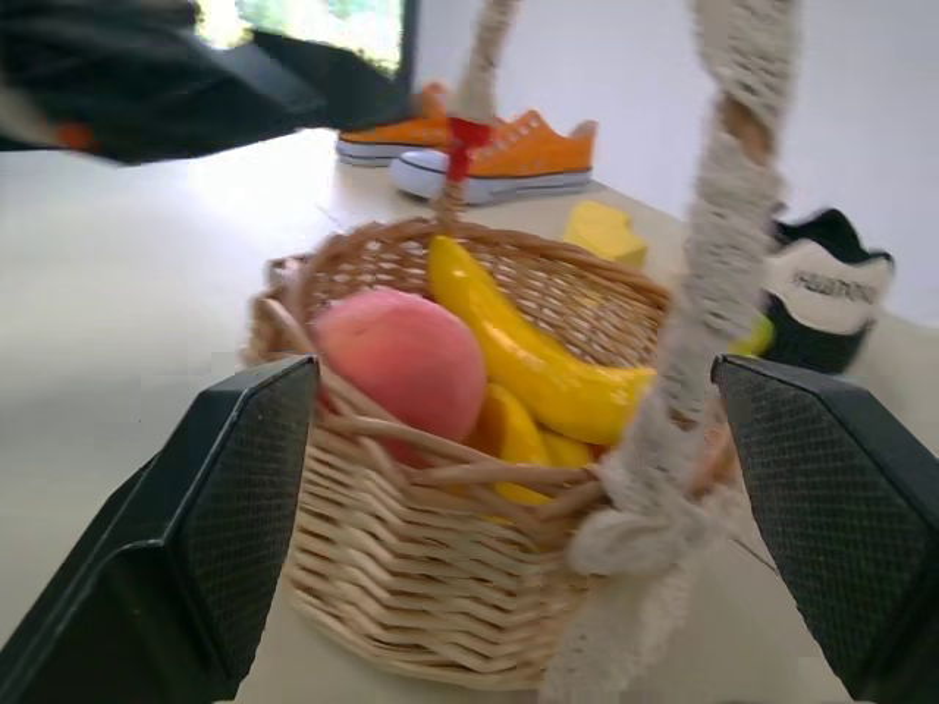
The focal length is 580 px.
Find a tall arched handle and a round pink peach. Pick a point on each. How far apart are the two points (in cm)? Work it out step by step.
Tall arched handle: pixel (690, 292), depth ≈ 11.8 cm
Round pink peach: pixel (404, 360), depth ≈ 17.7 cm
Gap in the image plane ≈ 6.6 cm
Depth gap = 17.7 - 11.8 = 5.9 cm
Straight-line distance = √(gap in the image plane² + depth gap²) = √(6.6² + 5.9²) = 8.9 cm
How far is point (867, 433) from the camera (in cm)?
6.7
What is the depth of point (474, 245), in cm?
30.5
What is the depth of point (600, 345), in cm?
30.1
